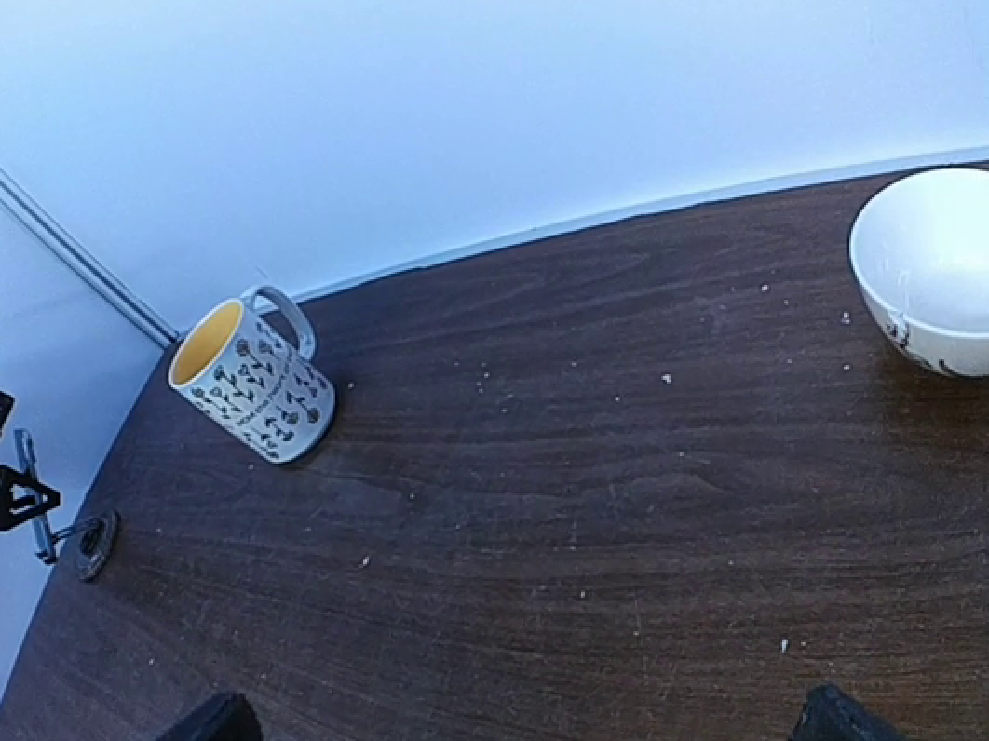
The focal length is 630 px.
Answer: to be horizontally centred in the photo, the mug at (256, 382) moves right.
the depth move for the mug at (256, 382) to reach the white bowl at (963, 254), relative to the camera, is closer
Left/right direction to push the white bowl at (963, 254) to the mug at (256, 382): left.
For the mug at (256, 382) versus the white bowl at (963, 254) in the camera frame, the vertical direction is down.
